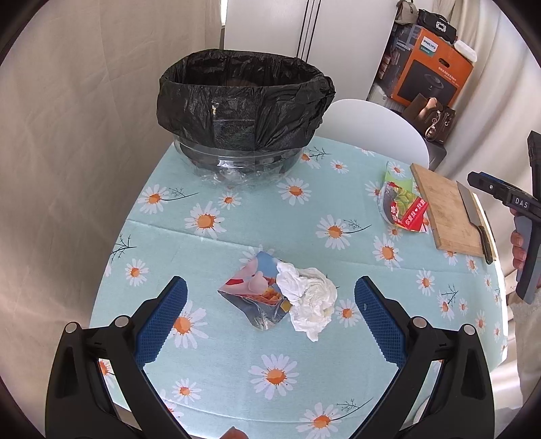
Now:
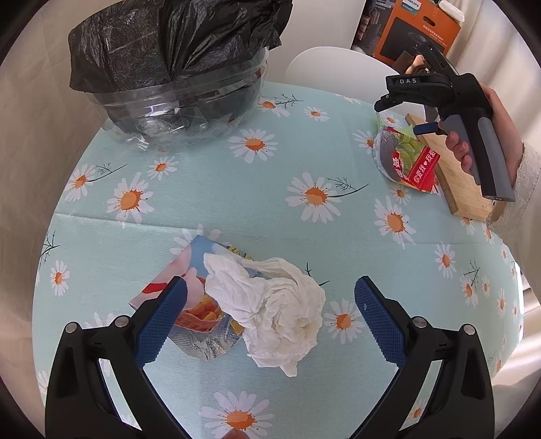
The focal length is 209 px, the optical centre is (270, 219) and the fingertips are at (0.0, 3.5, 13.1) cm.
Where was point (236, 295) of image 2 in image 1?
[292, 285]
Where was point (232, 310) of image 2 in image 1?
[288, 294]
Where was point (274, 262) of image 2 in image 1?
[311, 270]
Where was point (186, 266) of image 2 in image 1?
[255, 270]
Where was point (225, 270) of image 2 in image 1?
[288, 271]
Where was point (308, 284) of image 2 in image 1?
[329, 283]
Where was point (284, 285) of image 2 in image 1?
[317, 282]
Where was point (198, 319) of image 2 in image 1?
[267, 299]
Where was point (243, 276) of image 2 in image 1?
[296, 275]
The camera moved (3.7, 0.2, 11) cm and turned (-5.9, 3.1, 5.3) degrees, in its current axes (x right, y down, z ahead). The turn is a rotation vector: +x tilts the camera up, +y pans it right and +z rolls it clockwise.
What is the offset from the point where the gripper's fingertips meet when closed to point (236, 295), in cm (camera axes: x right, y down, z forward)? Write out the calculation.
Match in image 1: (292, 285)
Lens distortion: small
Corrected for the turn = (292, 285) rotated by (5.9, -3.1, -5.3) degrees = (285, 260)
Parallax in x = 285 - 236 = 49 px
Pixels from centre = 285 - 270 = 15 px
Depth = (focal length × move right - pixels from centre × move ahead) / parallax = (209 × 3.7 - 15 × 11) / 49 = (773.3 - 165) / 49 = 608.3 / 49 = 12.4 cm
Right of the camera ≈ -2.1 cm
Down from the camera ≈ 4.8 cm
From the fingertips = (right, down, depth) - fingertips = (-2.1, 4.8, 12.4) - (0.0, 3.5, 13.1) = (-2.1, 1.3, -0.7) cm
Between the fingers? maybe
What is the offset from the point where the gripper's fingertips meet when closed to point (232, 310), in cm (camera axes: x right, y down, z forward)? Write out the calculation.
Match in image 1: (288, 294)
Lens distortion: too large to triangulate
Estimated depth ≈ 11.7 cm
Right of the camera ≈ -2.3 cm
Down from the camera ≈ 5.5 cm
From the fingertips = (right, down, depth) - fingertips = (-2.3, 5.5, 11.7) - (0.0, 3.5, 13.1) = (-2.3, 2.0, -1.4) cm
Between the fingers? maybe
